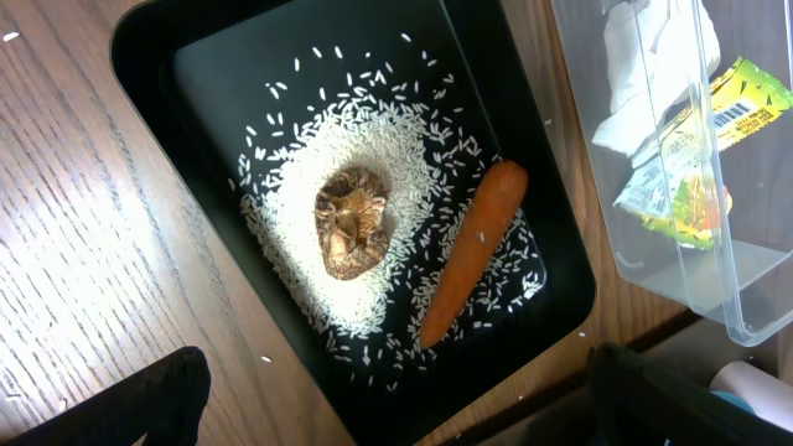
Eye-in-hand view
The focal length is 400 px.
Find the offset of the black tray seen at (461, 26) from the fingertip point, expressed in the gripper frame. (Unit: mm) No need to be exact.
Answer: Right by 38 millimetres, up by 73 millimetres, forward by 203 millimetres.
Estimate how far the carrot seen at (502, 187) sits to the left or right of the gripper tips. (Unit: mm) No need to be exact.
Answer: Right by 65 millimetres.
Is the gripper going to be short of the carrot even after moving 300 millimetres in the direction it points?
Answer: No.
